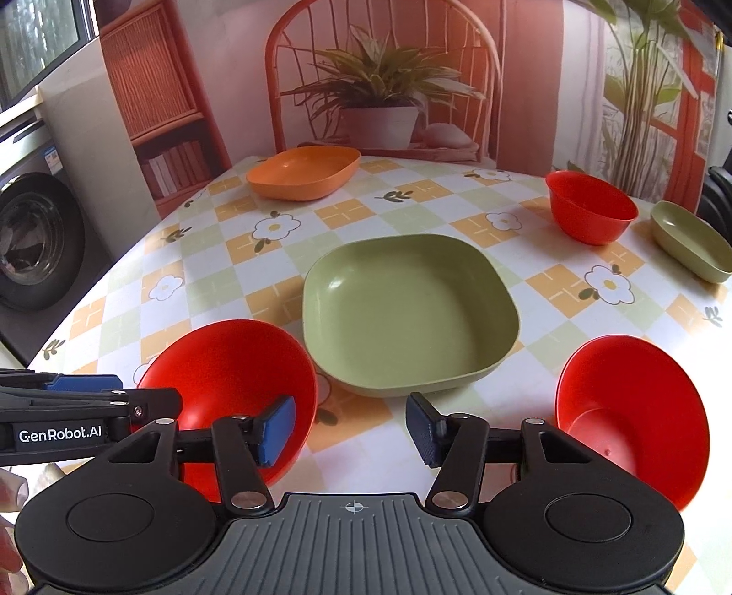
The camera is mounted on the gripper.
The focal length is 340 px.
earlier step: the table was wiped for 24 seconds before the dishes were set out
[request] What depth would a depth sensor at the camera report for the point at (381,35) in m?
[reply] 0.416 m
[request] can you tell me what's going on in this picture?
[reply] a black gripper is reaching over a table with a checked floral cloth, where red bowls and green and orange dishes are set out in front of a printed backdrop.
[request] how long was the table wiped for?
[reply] 24 seconds
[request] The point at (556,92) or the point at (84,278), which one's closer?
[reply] the point at (556,92)
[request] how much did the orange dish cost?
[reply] i can't tell what it cost from a photo.
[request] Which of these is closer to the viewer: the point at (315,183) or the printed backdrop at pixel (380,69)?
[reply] the point at (315,183)
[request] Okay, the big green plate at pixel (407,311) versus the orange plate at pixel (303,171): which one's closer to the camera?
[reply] the big green plate
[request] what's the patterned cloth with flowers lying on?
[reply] on the table
